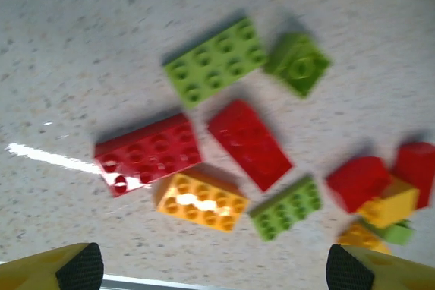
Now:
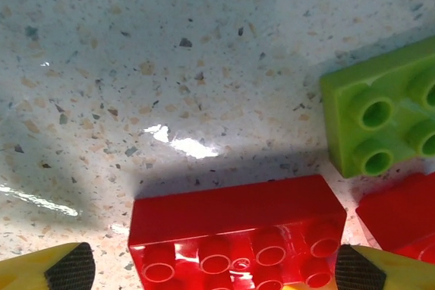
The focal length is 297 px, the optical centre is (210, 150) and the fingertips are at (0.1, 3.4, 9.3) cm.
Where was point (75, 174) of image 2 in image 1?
[58, 134]
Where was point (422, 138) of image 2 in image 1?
[208, 80]
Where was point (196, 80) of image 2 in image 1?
[105, 76]
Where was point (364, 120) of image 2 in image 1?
[180, 78]
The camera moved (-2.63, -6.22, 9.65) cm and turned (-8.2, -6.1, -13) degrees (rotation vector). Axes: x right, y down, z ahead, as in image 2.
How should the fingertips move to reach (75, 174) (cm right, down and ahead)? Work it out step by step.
Same point in image 1: (58, 134)
Lens distortion: small
With the camera's turn undone = (58, 134) rotated by (8.2, 6.1, 13) degrees = (104, 63)
Parallax in y = 63 - 174 = -111 px
Pixels from centre = 63 - 150 = -87 px
Depth = (focal length × move down - pixels from centre × move ahead) / parallax = (297 × (-6.22) - (-87) × 9.65) / (-111) = (-1847.34 - (-839.55)) / (-111) = -1007.79 / (-111) = 9.1 cm
Right of the camera = (x - centre x) × depth / focal length = (75 - 210) × 9.1 / 297 = -4.1 cm
Down from the camera = (y - centre y) × depth / focal length = (174 - 150) × 9.1 / 297 = 0.7 cm
Offset = (right, down, depth) - fingertips = (-4.1, 0.7, 9.1) - (0.1, 3.4, 9.3) = (-4.2, -2.7, -0.2) cm
Would the fingertips close on that exact spot? no
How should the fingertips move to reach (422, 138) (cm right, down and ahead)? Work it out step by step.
Same point in image 1: (208, 80)
Lens distortion: small
With the camera's turn undone = (208, 80) rotated by (8.2, 6.1, 13) degrees = (262, 38)
Parallax in x = 262 - 422 = -160 px
Pixels from centre = 262 - 210 = 52 px
Depth = (focal length × move right - pixels from centre × move ahead) / parallax = (297 × (-2.63) - 52 × 9.65) / (-160) = (-781.11 - 501.8) / (-160) = -1282.91 / (-160) = 8.0 cm
Right of the camera = (x - centre x) × depth / focal length = (422 - 210) × 8.0 / 297 = 5.7 cm
Down from the camera = (y - centre y) × depth / focal length = (138 - 150) × 8.0 / 297 = -0.3 cm
Offset = (right, down, depth) - fingertips = (5.7, -0.3, 8.0) - (0.1, 3.4, 9.3) = (5.6, -3.7, -1.3) cm
Would the fingertips close on that exact spot? no
